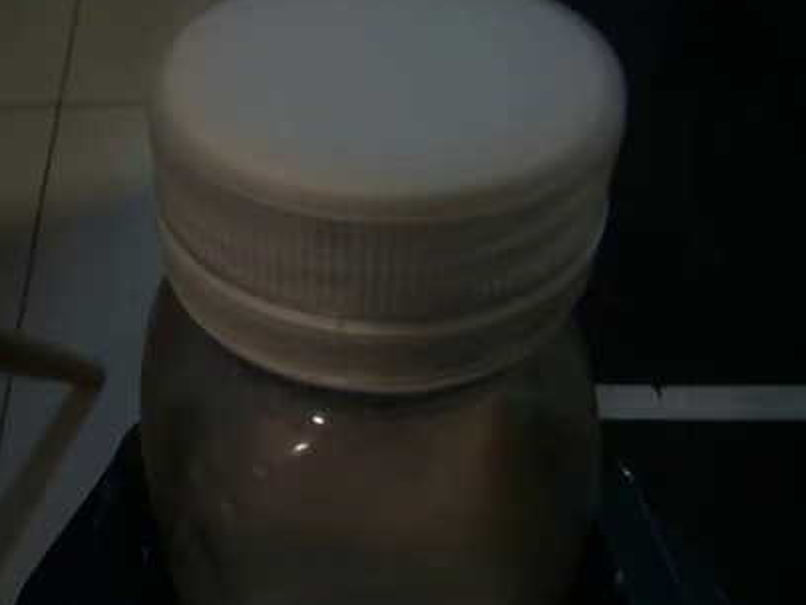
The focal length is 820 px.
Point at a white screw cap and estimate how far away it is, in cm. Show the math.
Location: (391, 128)
Edges: (151, 152), (608, 203)
Apparent span = sqrt((608 - 151)**2 + (203 - 152)**2) = 460 px
Physical span ~ 3.4 cm
Depth = focal length * physical span / apparent span = 820 * 3.4 / 460 = 6.1 cm
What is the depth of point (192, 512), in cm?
6.9
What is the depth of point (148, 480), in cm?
7.4
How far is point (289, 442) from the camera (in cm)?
6.1
